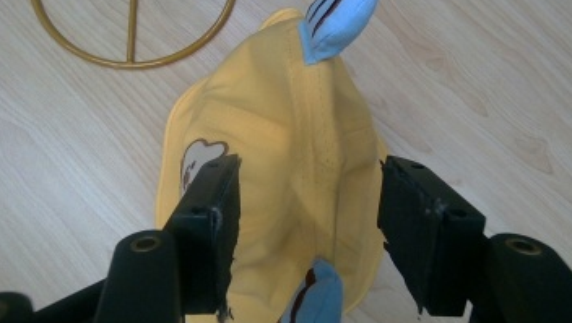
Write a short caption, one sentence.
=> A yellow hat with blue attachments lies on a pale wood-grain surface between black gripper jaws.
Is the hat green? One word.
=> No
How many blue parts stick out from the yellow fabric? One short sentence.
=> There are two blue parts.
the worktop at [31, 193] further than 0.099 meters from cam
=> Yes
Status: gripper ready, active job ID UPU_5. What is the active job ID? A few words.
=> Job ID UPU_5
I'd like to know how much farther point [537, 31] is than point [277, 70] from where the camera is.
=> 0.152 meters.
